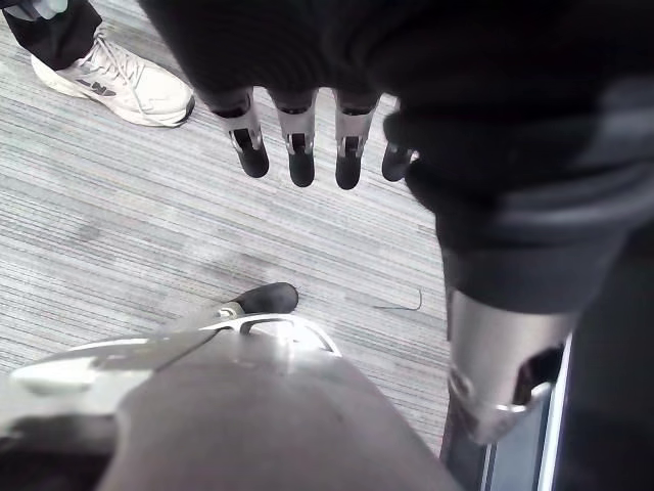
How far would I have to move to get from the shoe near (111, 82) to point (219, 199) in a straight line, in inches? No need to be exact. Answer: approximately 11 inches
distance from camera to the shoe near (111, 82), in inches? No need to be exact. Answer: approximately 22 inches
Distance of point (530, 226) relative to point (306, 21), in inches? No need to be exact. Answer: approximately 2 inches
Depth ordering question: point (306, 21) in front of point (17, 204) relative to the camera? Yes or no? Answer: yes
Which is nearer to us in this shot, point (359, 345) or point (530, 226)? Answer: point (530, 226)
Checking: how far is point (405, 159) from my camera right now, in inches? No need to be exact. Answer: approximately 6 inches
